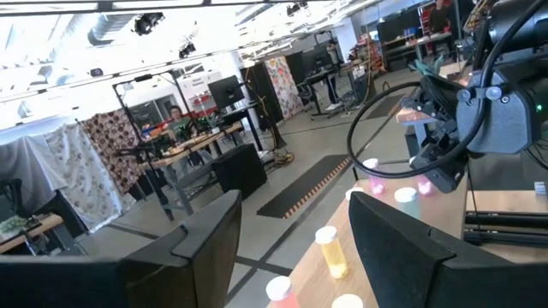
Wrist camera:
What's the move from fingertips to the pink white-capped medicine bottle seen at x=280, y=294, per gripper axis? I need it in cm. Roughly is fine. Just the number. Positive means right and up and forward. [-1, -17, +12]
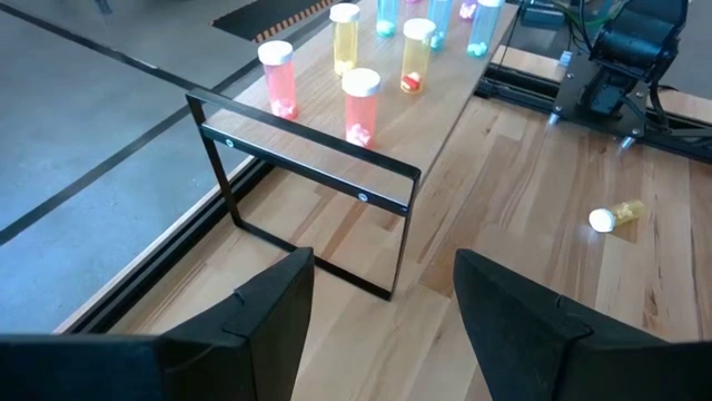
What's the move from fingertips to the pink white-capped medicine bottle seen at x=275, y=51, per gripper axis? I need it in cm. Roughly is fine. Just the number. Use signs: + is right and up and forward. [-8, +7, +20]
